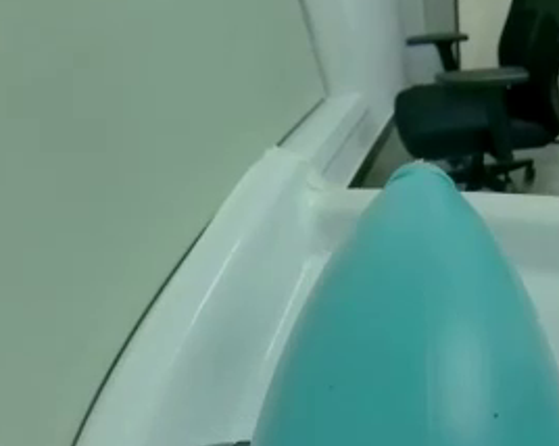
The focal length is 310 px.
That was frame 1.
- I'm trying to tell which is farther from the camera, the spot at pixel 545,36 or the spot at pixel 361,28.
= spot at pixel 361,28
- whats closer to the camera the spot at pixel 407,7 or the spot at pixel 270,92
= spot at pixel 270,92
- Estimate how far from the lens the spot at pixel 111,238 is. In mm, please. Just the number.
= 867
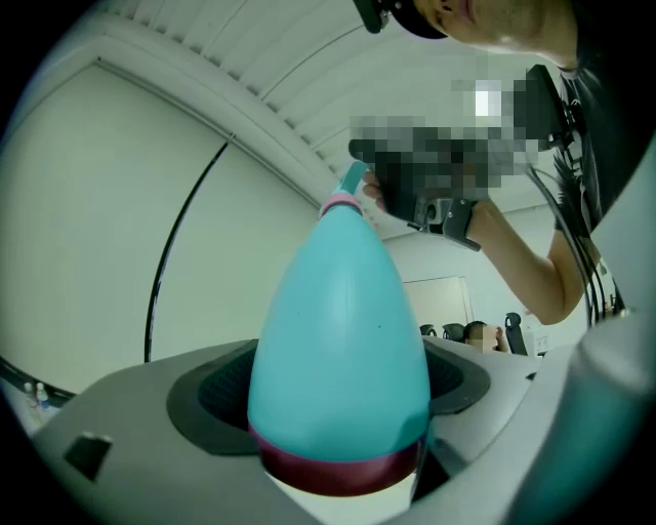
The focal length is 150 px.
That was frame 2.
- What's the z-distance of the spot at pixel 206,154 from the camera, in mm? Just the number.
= 932
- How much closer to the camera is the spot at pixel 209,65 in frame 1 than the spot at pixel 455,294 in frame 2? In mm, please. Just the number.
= 761
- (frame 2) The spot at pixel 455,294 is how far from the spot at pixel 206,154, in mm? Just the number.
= 3260
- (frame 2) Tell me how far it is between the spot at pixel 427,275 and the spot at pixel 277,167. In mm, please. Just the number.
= 2736
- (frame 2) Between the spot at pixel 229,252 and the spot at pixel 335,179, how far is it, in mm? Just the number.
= 1705
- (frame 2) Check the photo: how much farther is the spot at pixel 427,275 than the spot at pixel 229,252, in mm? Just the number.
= 1344
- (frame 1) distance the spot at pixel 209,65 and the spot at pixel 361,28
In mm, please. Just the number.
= 918
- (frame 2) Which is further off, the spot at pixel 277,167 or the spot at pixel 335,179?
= spot at pixel 335,179
